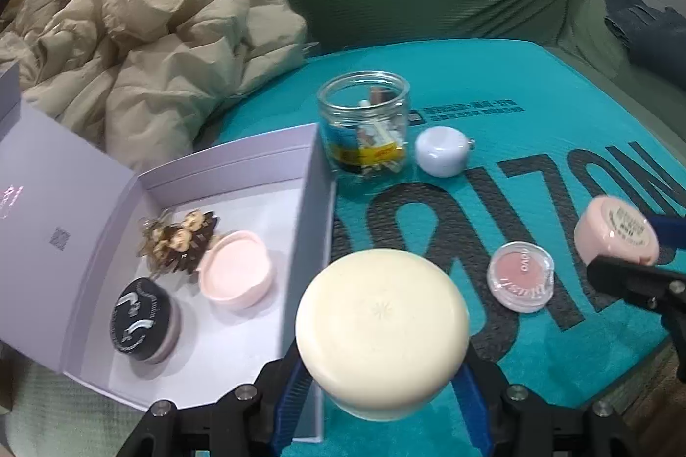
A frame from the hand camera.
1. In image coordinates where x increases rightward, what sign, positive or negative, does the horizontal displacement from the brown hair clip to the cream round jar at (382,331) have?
positive
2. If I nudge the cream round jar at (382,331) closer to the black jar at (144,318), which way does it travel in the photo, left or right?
left
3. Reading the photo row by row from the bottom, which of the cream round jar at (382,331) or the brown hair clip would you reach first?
the cream round jar
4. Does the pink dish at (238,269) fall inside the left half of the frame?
yes
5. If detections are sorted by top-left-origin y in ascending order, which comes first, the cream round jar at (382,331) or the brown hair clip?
the brown hair clip
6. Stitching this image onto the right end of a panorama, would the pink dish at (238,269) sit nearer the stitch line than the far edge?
yes
